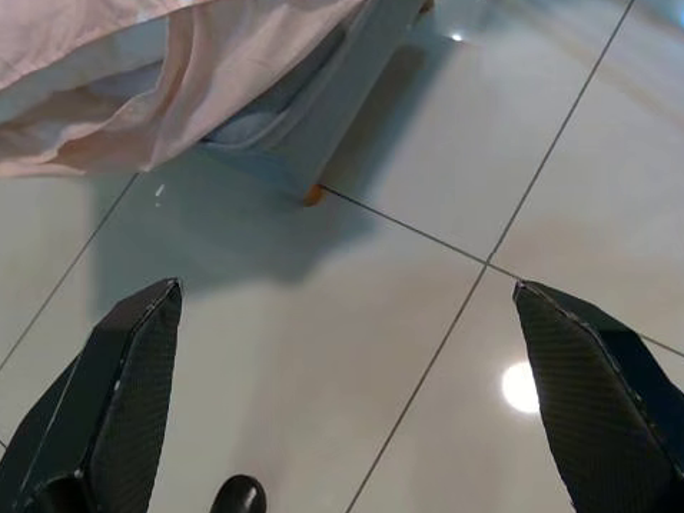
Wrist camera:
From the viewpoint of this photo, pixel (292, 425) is 802 mm away.
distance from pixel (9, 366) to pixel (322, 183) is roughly 606 mm
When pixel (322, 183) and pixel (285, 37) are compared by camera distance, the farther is pixel (322, 183).
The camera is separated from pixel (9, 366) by 943 mm.
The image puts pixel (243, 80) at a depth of 483 mm.
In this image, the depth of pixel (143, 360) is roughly 88 mm.
